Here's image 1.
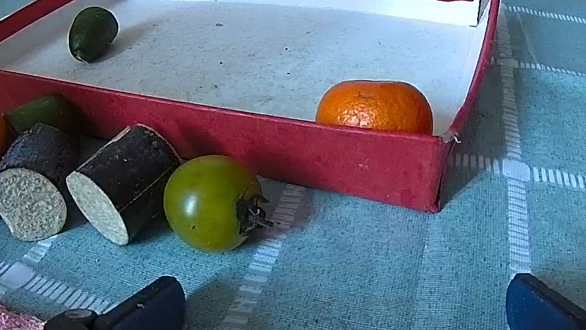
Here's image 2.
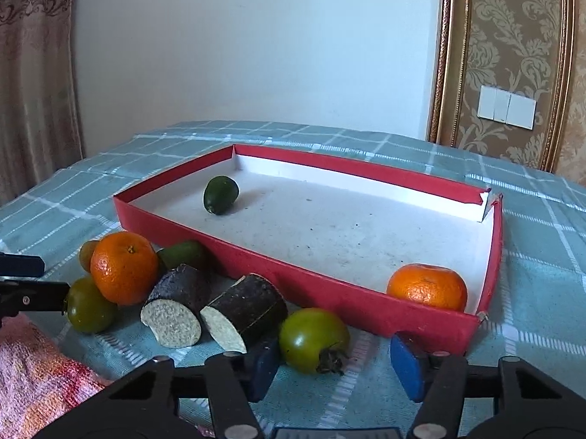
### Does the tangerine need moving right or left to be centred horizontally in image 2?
left

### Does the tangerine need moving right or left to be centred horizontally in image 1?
left

